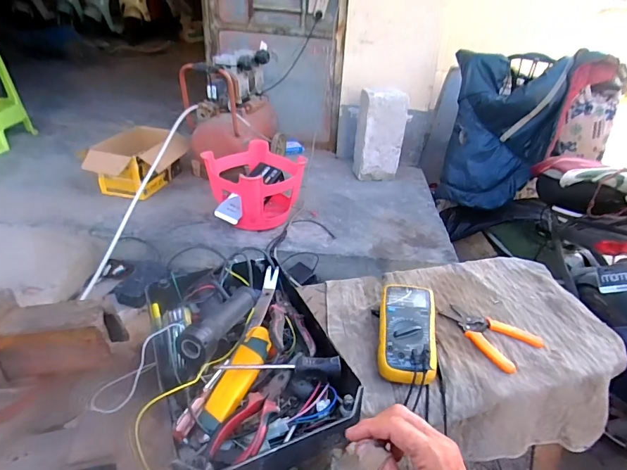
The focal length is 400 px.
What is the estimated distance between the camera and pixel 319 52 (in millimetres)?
2025

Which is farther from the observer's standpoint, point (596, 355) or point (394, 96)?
point (394, 96)

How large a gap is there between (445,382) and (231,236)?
1056 mm

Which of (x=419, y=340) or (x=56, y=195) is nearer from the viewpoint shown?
(x=419, y=340)

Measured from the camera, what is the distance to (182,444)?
1.512 feet

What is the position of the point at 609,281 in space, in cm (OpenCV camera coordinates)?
(95.2, 14.8, 122.1)

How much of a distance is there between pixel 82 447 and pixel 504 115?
5.912ft

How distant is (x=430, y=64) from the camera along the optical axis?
1.97 m

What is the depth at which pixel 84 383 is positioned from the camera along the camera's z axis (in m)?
0.57

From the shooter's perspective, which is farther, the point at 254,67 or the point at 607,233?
the point at 254,67

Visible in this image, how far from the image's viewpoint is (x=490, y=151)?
1731 mm

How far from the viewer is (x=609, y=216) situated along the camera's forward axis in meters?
1.21

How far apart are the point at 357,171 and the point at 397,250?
2.168 ft

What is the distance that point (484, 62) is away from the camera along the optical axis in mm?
1701

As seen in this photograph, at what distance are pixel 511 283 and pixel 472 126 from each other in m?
1.21

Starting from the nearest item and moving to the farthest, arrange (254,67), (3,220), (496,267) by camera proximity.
(496,267) < (3,220) < (254,67)

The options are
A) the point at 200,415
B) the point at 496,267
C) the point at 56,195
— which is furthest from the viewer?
the point at 56,195

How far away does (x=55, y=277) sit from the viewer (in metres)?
1.33

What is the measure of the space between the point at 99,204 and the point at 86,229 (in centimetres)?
18.8

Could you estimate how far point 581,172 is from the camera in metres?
1.25

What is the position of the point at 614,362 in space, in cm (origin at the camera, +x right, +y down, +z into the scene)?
(45.7, 19.4, 57.5)

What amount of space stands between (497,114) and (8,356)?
1811 mm

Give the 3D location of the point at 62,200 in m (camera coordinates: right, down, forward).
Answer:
(-0.986, -0.138, 1.643)
